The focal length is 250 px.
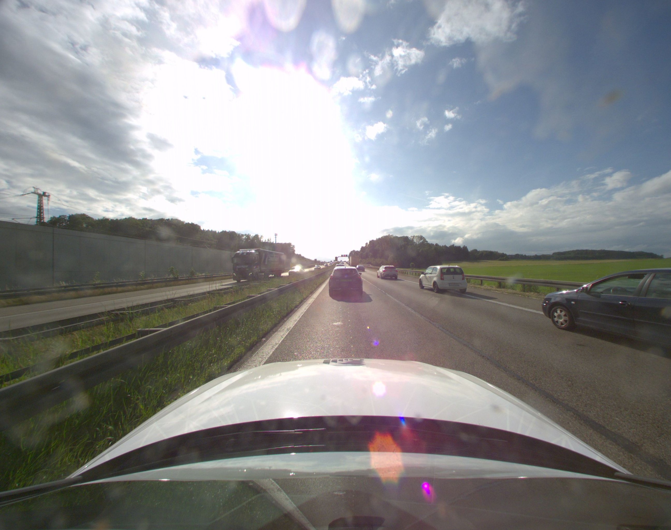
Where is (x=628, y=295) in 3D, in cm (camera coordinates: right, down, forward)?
(518, 57, 451)

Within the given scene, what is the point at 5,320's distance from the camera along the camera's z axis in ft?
30.7

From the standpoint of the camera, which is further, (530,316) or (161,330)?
(530,316)

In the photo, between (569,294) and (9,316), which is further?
(9,316)

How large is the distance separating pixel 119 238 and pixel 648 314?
127 feet

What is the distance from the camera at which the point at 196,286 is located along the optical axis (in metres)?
26.4

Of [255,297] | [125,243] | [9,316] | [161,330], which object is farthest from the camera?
[125,243]

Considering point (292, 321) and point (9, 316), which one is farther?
point (9, 316)

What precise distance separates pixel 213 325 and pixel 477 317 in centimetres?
675

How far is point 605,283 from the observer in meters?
4.96

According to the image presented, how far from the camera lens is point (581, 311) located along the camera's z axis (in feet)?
17.4

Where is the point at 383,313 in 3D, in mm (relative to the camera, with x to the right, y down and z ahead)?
(1368, 1550, 7967)

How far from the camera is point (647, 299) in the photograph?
4.23 m

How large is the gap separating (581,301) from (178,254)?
4472 centimetres

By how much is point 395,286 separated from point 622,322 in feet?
43.6

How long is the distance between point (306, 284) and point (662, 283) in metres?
13.2

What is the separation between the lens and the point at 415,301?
33.7ft

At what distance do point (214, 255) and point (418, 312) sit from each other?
49.9 metres

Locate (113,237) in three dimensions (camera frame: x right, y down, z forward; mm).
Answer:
(-25000, -2795, 27679)

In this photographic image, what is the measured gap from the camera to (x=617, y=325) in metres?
4.64

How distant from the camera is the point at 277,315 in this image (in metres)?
7.02

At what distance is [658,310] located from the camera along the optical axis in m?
4.04

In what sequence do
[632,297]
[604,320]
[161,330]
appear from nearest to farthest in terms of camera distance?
[161,330]
[632,297]
[604,320]
